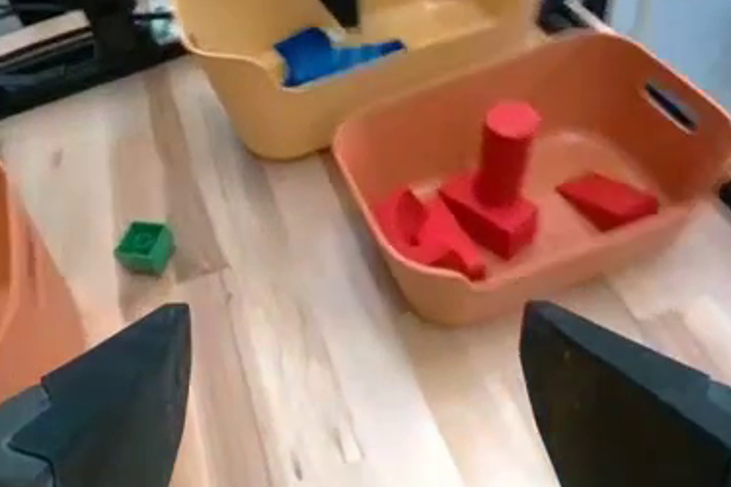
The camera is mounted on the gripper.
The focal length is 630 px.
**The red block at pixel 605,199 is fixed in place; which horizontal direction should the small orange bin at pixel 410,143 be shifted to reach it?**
Right.

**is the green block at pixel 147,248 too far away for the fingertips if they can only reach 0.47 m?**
No.

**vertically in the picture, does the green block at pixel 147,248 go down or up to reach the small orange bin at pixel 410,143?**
Up.

